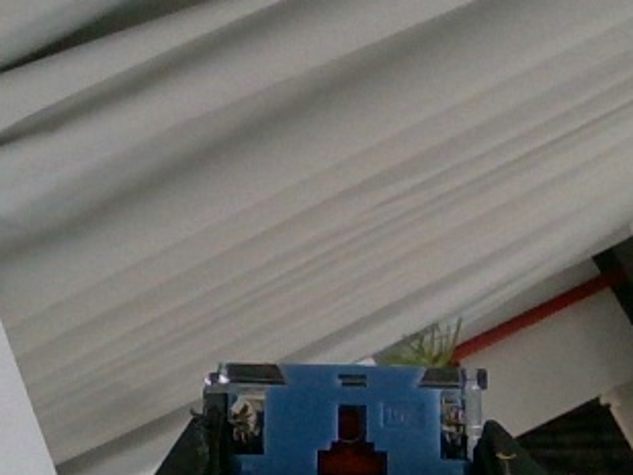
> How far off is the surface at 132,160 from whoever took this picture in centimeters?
91.0
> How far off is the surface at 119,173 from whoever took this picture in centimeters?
92.3
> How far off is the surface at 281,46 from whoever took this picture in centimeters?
79.3
